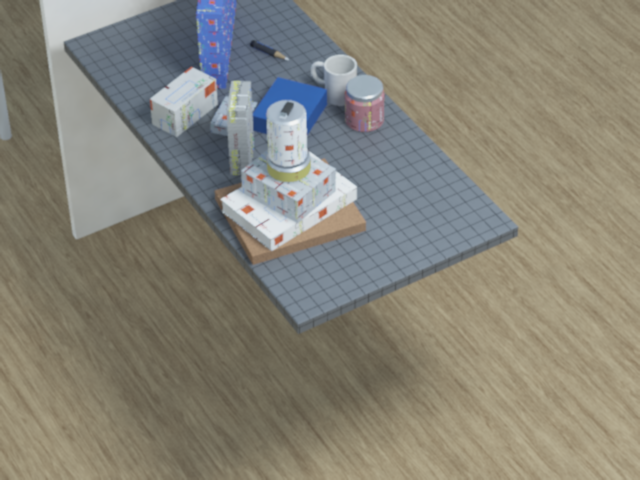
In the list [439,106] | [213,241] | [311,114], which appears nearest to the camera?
[311,114]

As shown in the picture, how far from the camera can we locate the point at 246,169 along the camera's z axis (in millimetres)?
3762

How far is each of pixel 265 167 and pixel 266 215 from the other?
0.094 metres

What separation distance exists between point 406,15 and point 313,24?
1125 millimetres

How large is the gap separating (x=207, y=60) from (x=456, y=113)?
1152 millimetres

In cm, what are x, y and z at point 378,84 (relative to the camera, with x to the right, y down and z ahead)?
(12.0, -31.9, 398.0)

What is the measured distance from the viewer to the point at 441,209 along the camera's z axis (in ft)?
12.610

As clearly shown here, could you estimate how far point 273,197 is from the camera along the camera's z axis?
3.741 metres

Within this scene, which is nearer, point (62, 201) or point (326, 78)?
point (326, 78)

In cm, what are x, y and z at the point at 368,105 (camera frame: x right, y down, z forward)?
(9.9, -27.5, 396.2)

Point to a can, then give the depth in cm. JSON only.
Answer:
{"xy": [286, 134], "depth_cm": 365.2}

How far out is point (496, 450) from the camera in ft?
13.896

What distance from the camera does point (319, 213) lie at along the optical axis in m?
3.773

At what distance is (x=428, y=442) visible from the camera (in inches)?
167.51

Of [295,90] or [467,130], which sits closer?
[295,90]

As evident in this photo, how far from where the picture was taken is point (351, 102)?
3970 millimetres

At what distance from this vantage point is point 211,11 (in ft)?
13.112

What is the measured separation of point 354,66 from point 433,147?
0.822ft
